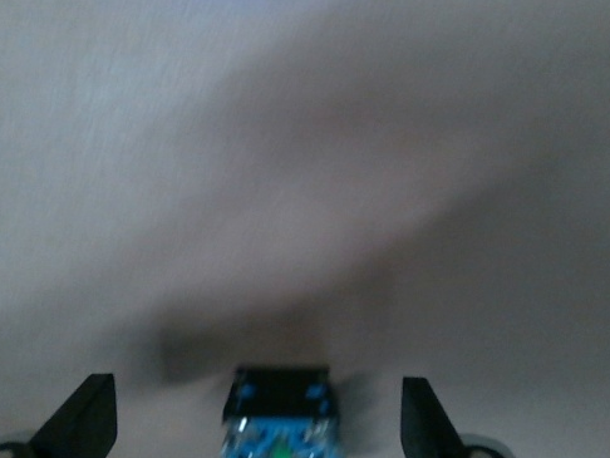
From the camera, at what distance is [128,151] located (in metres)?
0.15

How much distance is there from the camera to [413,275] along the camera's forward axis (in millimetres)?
160

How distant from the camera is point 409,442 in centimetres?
14.1

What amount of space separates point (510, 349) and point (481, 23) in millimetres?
106

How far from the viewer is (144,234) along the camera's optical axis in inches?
6.11

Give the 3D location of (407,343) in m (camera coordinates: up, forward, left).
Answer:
(-0.039, 0.167, -0.035)

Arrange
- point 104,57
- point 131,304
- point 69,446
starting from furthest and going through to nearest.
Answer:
1. point 131,304
2. point 104,57
3. point 69,446

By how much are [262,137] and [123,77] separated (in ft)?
0.15

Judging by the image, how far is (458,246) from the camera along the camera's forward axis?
6.19 inches

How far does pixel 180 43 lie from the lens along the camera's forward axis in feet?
0.46

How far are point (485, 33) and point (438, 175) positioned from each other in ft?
0.14

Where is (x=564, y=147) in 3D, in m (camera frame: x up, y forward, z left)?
(0.025, 0.148, -0.079)

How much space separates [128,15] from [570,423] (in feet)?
0.66

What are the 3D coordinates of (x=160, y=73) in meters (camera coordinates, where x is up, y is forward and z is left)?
(0.046, 0.141, 0.043)

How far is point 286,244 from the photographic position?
15.7cm

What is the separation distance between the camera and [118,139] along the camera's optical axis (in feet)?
0.48

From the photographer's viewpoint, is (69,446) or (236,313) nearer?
(69,446)

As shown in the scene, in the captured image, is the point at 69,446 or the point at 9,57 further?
the point at 9,57

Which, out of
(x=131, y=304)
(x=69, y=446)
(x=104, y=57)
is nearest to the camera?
(x=69, y=446)

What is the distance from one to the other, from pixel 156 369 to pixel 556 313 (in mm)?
137

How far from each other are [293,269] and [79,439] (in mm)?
76

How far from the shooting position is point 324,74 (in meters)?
0.14

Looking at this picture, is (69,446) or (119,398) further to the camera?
(119,398)
